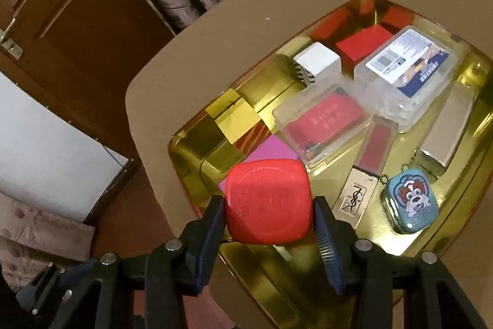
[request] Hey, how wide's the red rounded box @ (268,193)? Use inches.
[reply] 2 inches.
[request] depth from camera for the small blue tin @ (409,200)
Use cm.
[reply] 12 centimeters.
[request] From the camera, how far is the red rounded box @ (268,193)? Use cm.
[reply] 12 centimeters.
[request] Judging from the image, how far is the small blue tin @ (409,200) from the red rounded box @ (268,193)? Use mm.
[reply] 89 millimeters.
